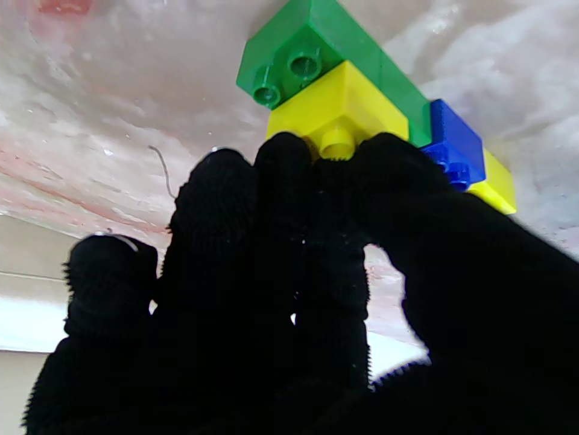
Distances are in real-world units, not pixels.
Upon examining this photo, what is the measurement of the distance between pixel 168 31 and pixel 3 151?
188mm

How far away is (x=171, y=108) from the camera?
0.15 meters

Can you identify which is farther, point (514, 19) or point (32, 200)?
point (32, 200)

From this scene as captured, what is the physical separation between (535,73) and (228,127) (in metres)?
0.12

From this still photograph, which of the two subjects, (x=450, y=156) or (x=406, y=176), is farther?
(x=450, y=156)

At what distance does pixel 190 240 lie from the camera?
82 millimetres

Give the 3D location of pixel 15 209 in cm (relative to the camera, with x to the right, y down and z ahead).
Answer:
(-30.4, -0.8, 32.7)

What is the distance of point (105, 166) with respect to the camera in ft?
0.69

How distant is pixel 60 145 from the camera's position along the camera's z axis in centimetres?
19.2

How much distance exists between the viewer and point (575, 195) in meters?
0.18

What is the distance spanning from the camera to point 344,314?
0.380 ft

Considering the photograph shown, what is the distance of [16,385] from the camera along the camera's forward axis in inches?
12.17

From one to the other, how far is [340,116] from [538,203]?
15.0 centimetres

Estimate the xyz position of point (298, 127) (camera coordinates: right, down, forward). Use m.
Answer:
(0.002, -0.028, 0.106)

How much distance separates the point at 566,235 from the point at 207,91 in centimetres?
22.2

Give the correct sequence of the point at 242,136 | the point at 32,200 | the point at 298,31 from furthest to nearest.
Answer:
the point at 32,200 → the point at 242,136 → the point at 298,31

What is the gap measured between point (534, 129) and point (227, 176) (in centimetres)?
12.6

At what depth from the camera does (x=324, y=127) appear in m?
0.10

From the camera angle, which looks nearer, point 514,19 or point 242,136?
point 514,19

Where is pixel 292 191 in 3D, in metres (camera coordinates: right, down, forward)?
(0.000, -0.008, 0.103)

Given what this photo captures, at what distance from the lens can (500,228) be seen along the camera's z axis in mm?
66

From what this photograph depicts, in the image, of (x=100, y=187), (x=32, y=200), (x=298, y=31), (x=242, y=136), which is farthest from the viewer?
(x=32, y=200)

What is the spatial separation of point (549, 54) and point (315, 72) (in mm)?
71
